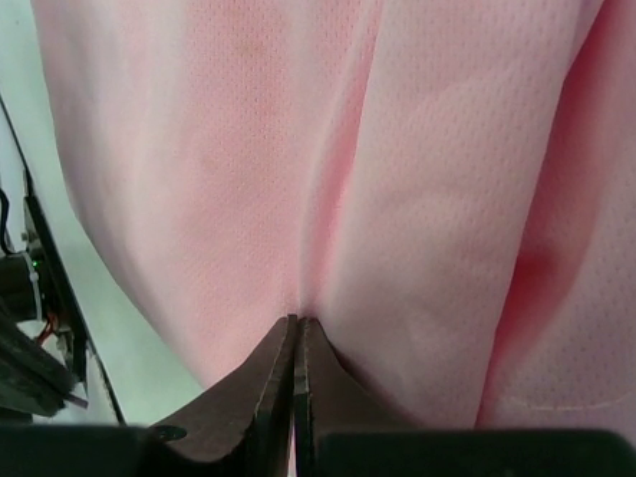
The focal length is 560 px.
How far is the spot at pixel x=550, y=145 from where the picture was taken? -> approximately 0.085m
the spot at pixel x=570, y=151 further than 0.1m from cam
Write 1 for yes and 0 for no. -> 0
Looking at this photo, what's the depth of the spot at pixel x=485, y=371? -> approximately 0.095m
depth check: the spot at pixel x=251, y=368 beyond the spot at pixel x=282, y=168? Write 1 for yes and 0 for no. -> 0
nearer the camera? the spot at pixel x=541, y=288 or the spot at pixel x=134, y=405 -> the spot at pixel x=541, y=288
